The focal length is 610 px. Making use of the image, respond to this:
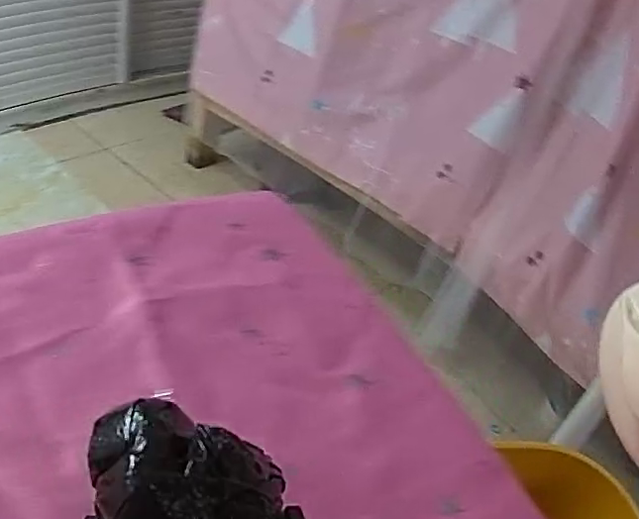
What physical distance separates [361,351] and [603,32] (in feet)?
3.604

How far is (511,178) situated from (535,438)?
58.4 cm

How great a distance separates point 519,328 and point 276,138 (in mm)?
791

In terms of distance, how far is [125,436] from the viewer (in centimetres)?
9.1

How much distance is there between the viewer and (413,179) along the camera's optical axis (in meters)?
1.382

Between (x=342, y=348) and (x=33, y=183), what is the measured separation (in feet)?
5.488

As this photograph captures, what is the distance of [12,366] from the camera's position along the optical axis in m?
0.235

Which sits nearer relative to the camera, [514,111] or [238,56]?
[514,111]

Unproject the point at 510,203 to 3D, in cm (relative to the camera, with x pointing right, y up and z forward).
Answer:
(40.6, 12.9, 124.8)

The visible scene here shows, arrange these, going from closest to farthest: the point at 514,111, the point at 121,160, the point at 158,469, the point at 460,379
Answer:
the point at 158,469
the point at 514,111
the point at 460,379
the point at 121,160

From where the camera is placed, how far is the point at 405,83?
1.368 meters

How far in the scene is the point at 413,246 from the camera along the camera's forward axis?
1476 mm

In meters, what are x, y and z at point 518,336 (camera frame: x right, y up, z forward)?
(0.458, -0.156, 1.333)

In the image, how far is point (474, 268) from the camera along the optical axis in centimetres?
131.2

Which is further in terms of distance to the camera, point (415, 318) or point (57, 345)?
point (415, 318)

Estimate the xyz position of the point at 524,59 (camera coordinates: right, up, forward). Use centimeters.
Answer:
(44.2, 42.9, 119.2)

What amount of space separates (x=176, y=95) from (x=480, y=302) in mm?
1581

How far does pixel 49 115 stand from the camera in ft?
6.644

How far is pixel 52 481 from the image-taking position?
0.647 feet

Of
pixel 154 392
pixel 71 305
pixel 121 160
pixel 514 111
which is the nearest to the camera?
pixel 154 392

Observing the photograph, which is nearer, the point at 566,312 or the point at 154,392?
the point at 154,392

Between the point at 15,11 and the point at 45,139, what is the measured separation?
47.3cm

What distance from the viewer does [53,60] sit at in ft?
6.360
